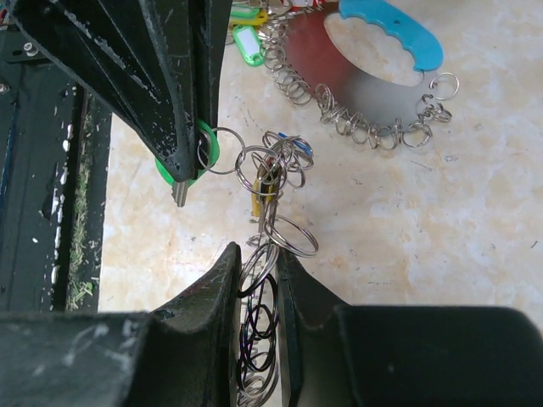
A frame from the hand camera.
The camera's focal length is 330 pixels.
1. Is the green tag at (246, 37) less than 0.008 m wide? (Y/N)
N
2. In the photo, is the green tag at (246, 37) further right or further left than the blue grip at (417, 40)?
left
